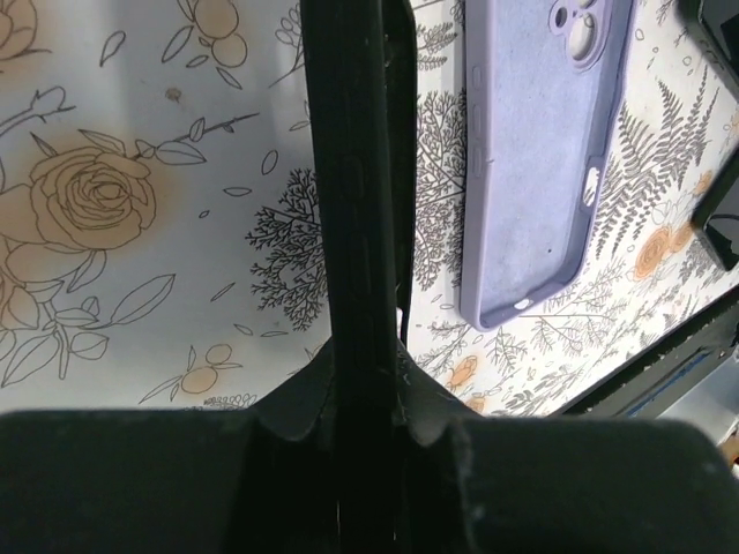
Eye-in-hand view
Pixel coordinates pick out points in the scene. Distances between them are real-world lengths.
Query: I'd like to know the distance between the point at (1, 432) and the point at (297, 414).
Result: 4.9 cm
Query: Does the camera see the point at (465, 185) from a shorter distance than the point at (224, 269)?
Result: no
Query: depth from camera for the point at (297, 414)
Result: 7.8 cm
